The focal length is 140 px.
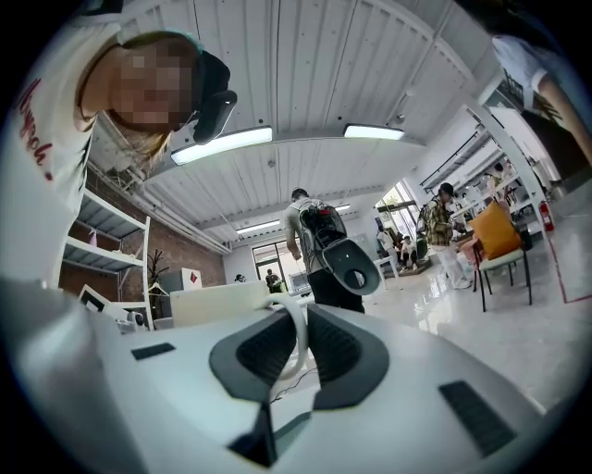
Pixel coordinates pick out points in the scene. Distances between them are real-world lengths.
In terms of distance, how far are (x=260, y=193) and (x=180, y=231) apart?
2037 millimetres

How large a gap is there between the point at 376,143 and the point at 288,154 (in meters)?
1.86

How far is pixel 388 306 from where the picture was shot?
206.3 cm

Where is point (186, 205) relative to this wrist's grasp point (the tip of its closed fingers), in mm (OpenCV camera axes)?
(-2431, -723, 2358)

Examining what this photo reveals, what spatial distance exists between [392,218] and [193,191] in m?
6.15

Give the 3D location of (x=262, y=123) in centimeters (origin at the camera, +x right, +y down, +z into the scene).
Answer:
(-52.1, -153.2, 156.1)

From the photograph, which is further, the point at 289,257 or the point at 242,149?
the point at 289,257

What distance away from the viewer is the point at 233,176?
2.28 m

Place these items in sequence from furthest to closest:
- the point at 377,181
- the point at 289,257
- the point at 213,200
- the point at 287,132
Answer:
the point at 289,257 → the point at 377,181 → the point at 213,200 → the point at 287,132

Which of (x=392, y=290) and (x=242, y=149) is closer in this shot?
(x=242, y=149)

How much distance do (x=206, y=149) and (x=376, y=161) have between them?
3.48 m

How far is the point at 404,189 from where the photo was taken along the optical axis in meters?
4.72

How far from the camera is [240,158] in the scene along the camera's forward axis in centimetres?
199.8

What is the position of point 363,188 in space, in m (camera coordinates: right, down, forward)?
(1.998, -1.516, 4.068)

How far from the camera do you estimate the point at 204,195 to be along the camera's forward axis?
94.25 inches

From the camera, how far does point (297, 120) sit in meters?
1.66

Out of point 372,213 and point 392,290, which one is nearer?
point 392,290

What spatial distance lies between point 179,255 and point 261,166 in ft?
8.51

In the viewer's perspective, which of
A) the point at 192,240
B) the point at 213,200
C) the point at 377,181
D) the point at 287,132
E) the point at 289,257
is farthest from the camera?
the point at 289,257

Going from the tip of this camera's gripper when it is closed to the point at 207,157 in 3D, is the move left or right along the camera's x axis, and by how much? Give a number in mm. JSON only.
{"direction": "left", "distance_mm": 1411}

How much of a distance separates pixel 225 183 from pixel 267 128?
151.2cm

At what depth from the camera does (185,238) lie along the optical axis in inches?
113.98

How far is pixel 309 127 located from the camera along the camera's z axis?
5.918 ft

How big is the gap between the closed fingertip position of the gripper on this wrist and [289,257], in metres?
4.79

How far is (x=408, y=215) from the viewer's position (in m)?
4.68

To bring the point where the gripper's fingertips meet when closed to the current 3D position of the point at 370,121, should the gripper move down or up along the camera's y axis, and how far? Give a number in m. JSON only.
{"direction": "up", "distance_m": 2.022}

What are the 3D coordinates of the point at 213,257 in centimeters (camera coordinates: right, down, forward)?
(-284.4, 69.7, 409.7)
